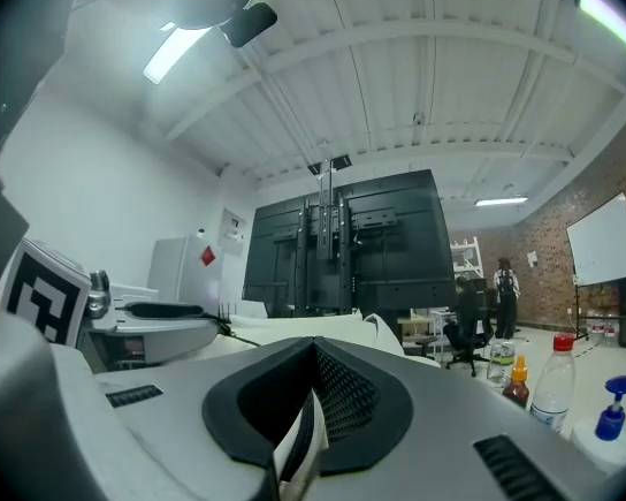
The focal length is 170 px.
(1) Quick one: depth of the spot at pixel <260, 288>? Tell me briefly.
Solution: Looks like 1.05 m.
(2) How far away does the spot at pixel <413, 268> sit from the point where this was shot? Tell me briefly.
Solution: 0.69 m from the camera.
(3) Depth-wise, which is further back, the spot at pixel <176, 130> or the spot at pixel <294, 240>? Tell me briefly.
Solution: Farther: the spot at pixel <176, 130>
